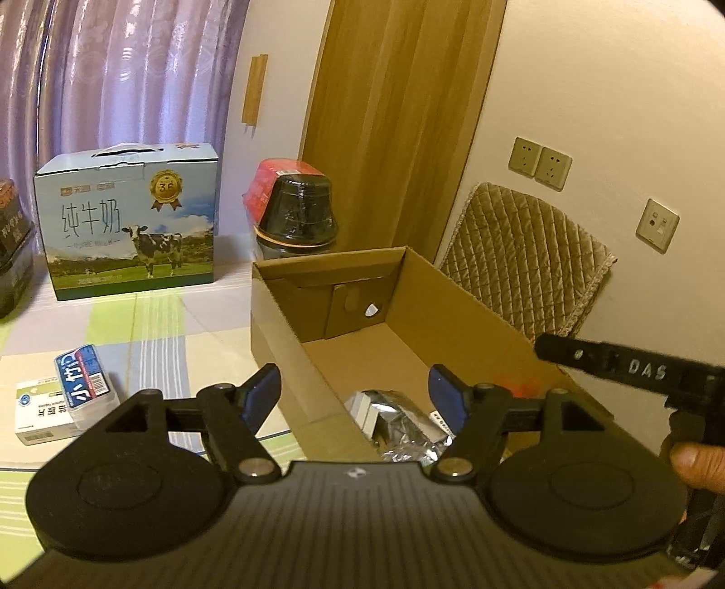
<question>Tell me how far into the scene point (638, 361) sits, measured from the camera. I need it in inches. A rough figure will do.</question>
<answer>It's about 5 inches away.</answer>
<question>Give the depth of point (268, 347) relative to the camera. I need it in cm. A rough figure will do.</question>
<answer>It's about 33 centimeters away.</answer>
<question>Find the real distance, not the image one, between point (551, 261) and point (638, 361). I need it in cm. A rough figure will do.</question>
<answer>Looks like 63 centimeters.</answer>
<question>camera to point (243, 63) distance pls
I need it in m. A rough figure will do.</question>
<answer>Its depth is about 0.97 meters.</answer>
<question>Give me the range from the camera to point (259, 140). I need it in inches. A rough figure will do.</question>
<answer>The depth is 34 inches.</answer>
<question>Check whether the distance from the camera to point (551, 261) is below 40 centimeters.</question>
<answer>no</answer>
